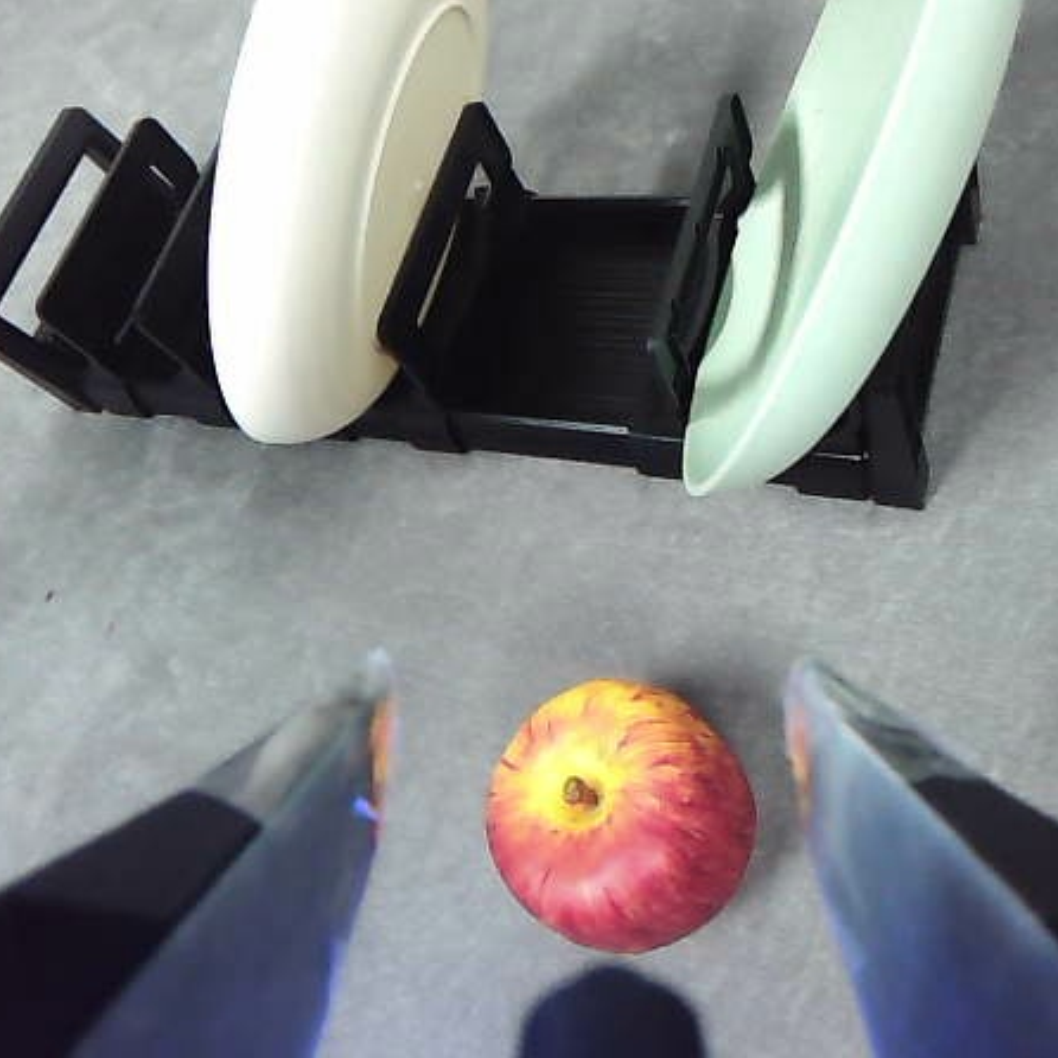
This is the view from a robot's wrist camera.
### Tell me how wide the apple is. Give it in millimetres.
71

### How far does the apple lie from the point of view of this shot in millimetres?
274

